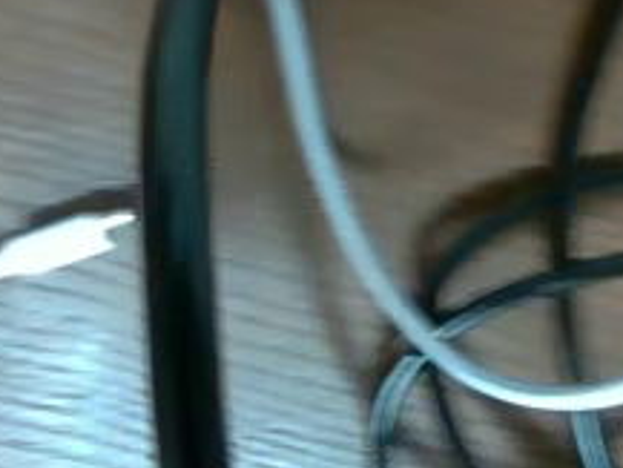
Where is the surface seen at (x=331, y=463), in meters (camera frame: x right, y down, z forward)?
(0.004, 0.045, 0.183)

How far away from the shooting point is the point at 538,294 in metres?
0.178

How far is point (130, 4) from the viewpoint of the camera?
0.164m

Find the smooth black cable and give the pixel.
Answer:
[185,228]

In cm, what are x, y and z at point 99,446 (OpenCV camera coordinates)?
(-4.2, 4.1, 18.0)

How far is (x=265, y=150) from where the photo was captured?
0.559 ft

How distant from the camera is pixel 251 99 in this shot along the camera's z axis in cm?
16.8

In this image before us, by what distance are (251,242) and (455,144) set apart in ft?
0.136

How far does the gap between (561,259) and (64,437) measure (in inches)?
3.97

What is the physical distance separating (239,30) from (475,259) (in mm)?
61

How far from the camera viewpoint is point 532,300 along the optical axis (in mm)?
179

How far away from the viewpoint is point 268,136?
0.558 feet

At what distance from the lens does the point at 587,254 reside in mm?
178

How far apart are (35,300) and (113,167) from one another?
29mm

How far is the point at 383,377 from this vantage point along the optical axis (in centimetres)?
18.1
